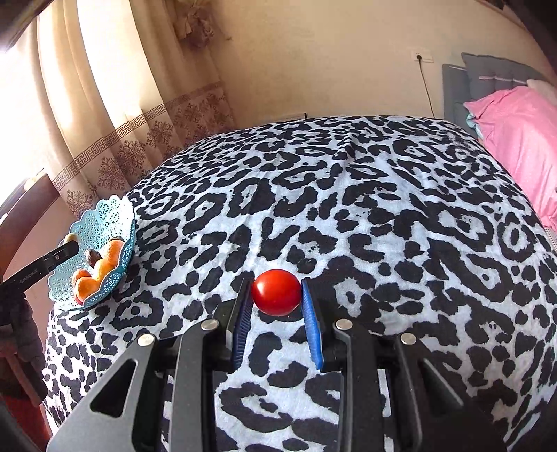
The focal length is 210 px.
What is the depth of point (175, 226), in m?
0.29
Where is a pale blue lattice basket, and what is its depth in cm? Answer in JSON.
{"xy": [113, 217], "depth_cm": 30.7}
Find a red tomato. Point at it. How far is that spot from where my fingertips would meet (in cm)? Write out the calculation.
Where the fingertips would meet: pixel (278, 288), depth: about 12.9 cm
Red tomato: pixel (275, 291), depth: about 11.0 cm
Ahead = object depth - fingertip depth = 11.0 - 12.9 = -1.9 cm
Right of the fingertips: about -0.2 cm
Down from the fingertips: about -0.4 cm
Distance = sqrt(ahead^2 + right^2 + down^2) = sqrt((-1.9)^2 + (-0.2)^2 + (-0.4)^2) = 2.0 cm
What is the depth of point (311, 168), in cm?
29.6
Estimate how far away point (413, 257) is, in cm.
16.6
